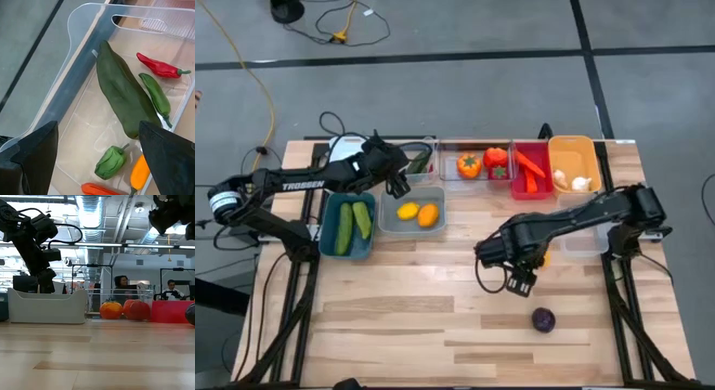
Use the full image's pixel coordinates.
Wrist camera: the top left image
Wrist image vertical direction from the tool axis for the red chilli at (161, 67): Up
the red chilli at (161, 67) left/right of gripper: Right
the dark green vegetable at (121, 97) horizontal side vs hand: Right
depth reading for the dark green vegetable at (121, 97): 18.4 centimetres
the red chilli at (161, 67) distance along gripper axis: 10.2 centimetres
